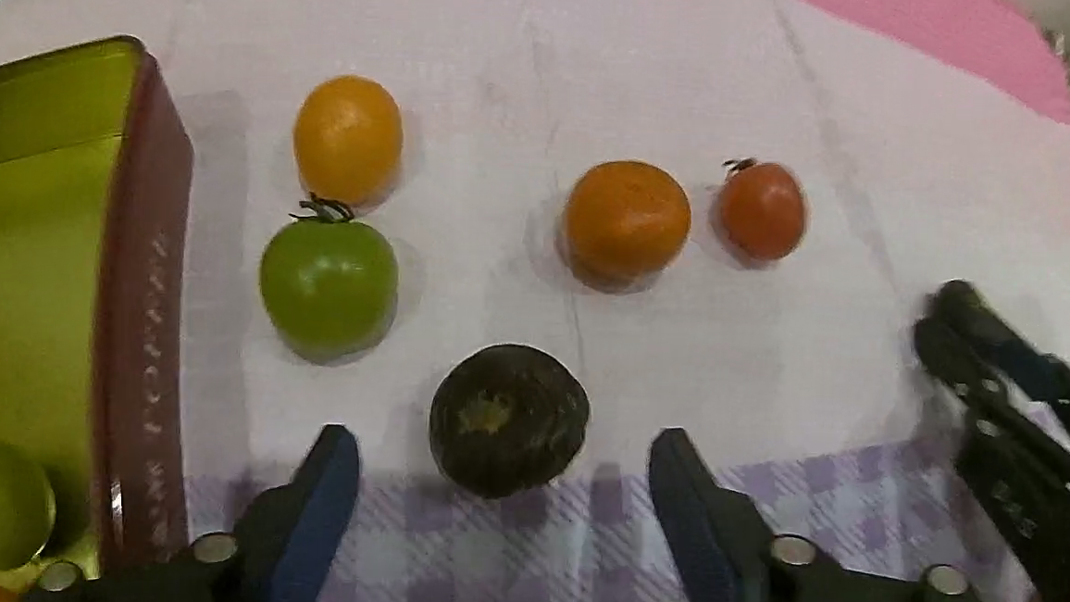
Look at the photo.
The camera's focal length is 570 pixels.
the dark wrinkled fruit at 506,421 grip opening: 39 mm.
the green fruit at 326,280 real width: 38 mm.
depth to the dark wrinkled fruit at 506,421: 132 mm.
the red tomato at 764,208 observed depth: 171 mm.
